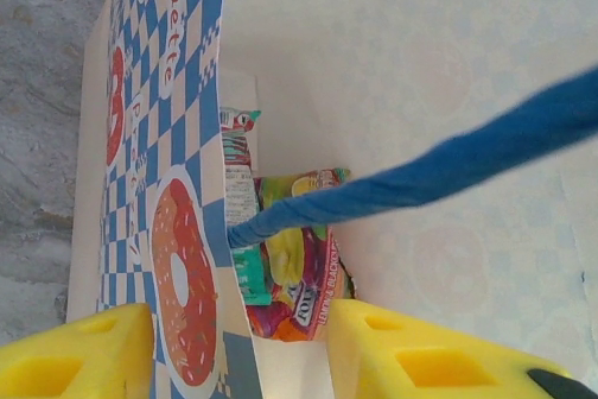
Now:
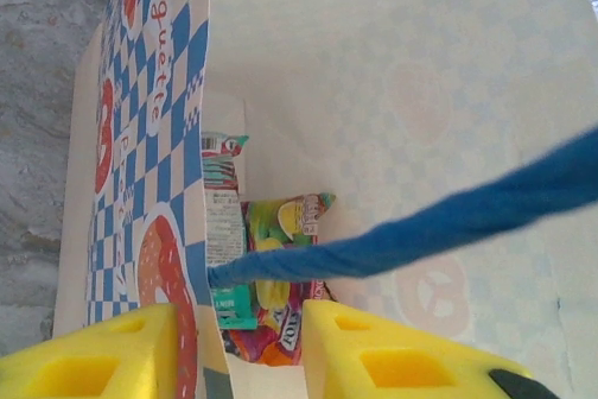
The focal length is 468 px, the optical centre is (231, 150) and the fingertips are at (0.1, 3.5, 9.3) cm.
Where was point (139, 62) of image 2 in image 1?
[150, 24]
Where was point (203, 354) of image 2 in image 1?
[223, 318]
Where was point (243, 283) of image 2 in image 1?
[264, 243]
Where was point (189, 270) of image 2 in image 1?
[207, 231]
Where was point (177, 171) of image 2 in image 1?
[192, 131]
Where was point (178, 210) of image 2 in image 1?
[194, 170]
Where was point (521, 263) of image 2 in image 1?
[543, 234]
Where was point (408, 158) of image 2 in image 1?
[426, 130]
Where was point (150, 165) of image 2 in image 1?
[163, 129]
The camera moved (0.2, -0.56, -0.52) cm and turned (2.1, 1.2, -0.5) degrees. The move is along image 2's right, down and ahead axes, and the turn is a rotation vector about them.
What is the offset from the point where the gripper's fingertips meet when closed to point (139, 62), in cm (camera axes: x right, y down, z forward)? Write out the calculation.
Same point in image 1: (150, 24)
Lens distortion: small
Corrected for the turn = (150, 24) rotated by (-2.1, -1.2, 0.5) degrees = (142, 41)
Parallax in y = 41 - 62 = -21 px
Pixels from centre = 41 - 150 = -109 px
Depth = (focal length * move down - pixels from centre * move ahead) / parallax = (468 * (-0.56) - (-109) * (-0.52)) / (-21) = (-262.08 - 56.68) / (-21) = -318.76 / (-21) = 15.2 cm
Right of the camera = (x - centre x) * depth / focal length = (139 - 231) * 15.2 / 468 = -3.0 cm
Down from the camera = (y - centre y) * depth / focal length = (62 - 150) * 15.2 / 468 = -2.9 cm
Offset = (right, down, depth) - fingertips = (-3.0, -2.9, 15.2) - (0.1, 3.5, 9.3) = (-3.1, -6.4, 5.9) cm
Would closing now pinch that exact spot? no
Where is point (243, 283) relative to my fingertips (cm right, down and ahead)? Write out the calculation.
Same point in image 1: (264, 243)
Lens distortion: small
Corrected for the turn = (264, 243) rotated by (-2.1, -1.2, 0.5) degrees = (253, 261)
Parallax in y = 261 - 283 = -22 px
Pixels from centre = 261 - 150 = 111 px
Depth = (focal length * move down - pixels from centre * move ahead) / parallax = (468 * (-0.56) - 111 * (-0.52)) / (-22) = (-262.08 - (-57.72)) / (-22) = -204.36 / (-22) = 9.3 cm
Right of the camera = (x - centre x) * depth / focal length = (243 - 231) * 9.3 / 468 = 0.2 cm
Down from the camera = (y - centre y) * depth / focal length = (283 - 150) * 9.3 / 468 = 2.6 cm
Offset = (right, down, depth) - fingertips = (0.2, 2.6, 9.3) - (0.1, 3.5, 9.3) = (0.1, -0.9, 0.0) cm
Would closing now pinch that exact spot? yes
